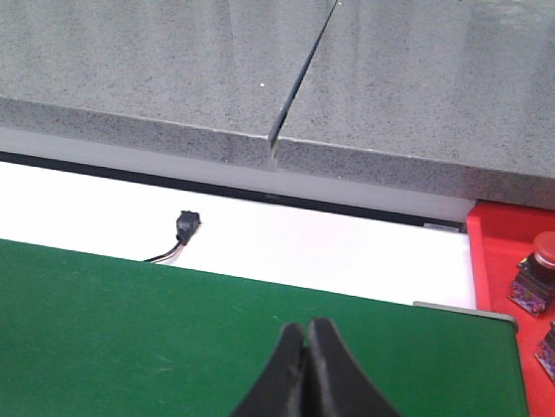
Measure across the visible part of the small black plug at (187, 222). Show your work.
Physical size ≈ 3.4 cm
Edges: (177, 239), (194, 212)
Size in pixels = √((194 - 177)² + (239 - 212)²) = 32 px
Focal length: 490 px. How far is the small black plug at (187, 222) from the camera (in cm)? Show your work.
Distance = focal length × physical size / size in pixels = 490 × 3.4 / 32 = 52.1 cm
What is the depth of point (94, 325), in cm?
34.8
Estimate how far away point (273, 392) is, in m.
0.082
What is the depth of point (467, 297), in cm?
47.4
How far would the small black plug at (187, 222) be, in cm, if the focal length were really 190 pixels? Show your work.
Distance = focal length × physical size / size in pixels = 190 × 3.4 / 32 = 20.2 cm
